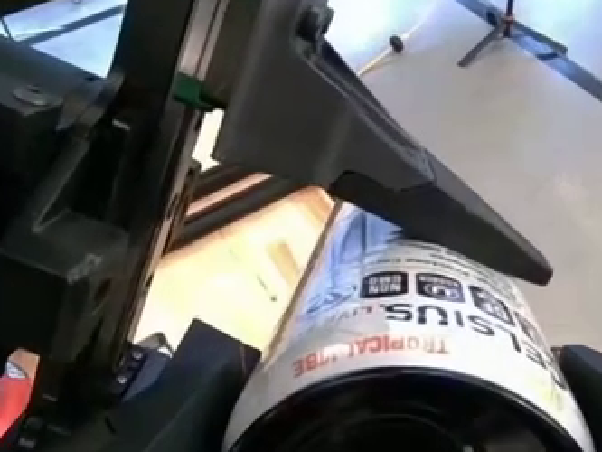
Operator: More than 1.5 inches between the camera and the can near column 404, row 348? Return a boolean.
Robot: true
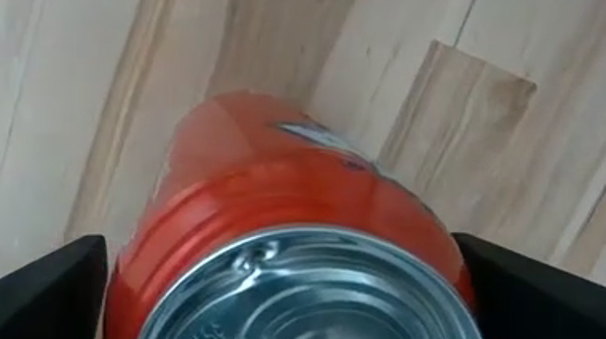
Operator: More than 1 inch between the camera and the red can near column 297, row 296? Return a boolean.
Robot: true
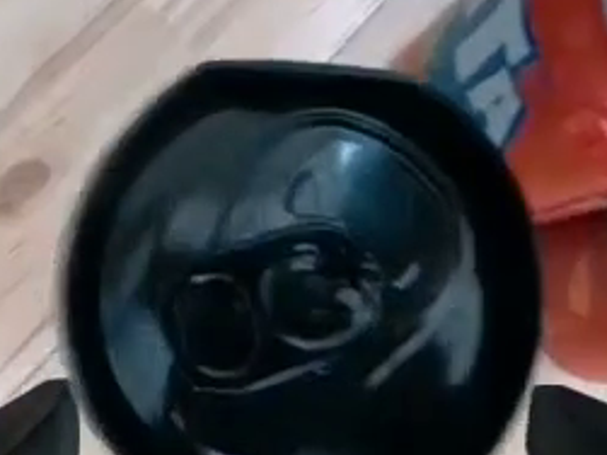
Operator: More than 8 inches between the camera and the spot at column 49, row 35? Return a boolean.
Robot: true
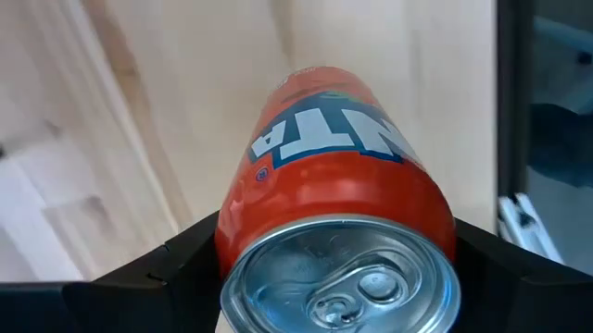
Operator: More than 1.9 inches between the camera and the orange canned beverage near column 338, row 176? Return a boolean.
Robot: true
